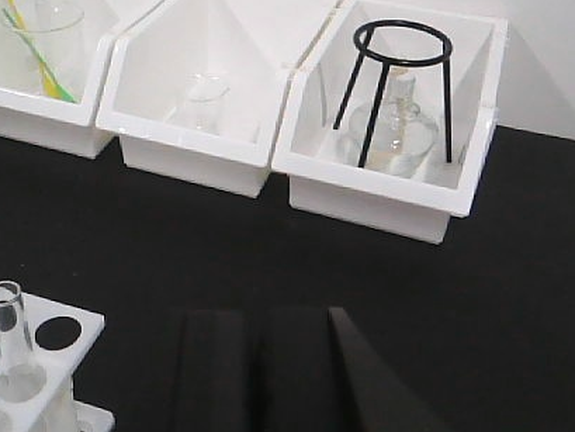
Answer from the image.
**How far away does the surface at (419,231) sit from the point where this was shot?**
Around 587 millimetres.

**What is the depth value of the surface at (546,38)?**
Around 681 millimetres.

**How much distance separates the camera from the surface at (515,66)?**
Around 707 millimetres.

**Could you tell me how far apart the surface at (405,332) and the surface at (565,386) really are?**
Around 109 millimetres.

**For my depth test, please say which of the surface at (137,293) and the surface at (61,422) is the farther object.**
The surface at (137,293).

